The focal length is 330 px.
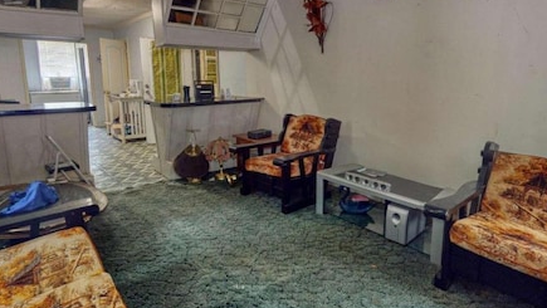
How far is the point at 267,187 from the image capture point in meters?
3.68

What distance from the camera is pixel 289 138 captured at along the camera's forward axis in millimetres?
3900

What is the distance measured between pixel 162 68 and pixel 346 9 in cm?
395

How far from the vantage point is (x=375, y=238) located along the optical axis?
8.97ft

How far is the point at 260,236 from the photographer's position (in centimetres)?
282

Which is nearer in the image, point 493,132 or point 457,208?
point 457,208

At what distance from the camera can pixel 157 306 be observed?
207cm

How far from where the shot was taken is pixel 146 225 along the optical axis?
312cm

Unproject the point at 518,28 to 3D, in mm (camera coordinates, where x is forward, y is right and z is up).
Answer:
(2208, 1800, 920)

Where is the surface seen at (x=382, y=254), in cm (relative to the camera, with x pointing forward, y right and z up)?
(249, 83, -75)

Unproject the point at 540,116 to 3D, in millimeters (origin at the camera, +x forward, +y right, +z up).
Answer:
(2215, 1934, 271)

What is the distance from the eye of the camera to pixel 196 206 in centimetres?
351

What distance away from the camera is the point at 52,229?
243 centimetres

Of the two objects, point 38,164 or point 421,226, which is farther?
point 38,164

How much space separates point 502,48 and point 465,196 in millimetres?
1205

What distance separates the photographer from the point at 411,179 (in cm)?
310

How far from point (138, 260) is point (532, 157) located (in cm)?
281

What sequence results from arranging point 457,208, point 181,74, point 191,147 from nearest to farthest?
point 457,208 → point 191,147 → point 181,74

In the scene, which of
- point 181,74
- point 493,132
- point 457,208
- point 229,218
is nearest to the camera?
point 457,208

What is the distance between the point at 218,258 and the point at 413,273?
1372 millimetres

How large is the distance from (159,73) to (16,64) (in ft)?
6.76

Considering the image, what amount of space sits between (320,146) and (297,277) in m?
1.55

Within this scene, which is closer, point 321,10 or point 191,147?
point 321,10
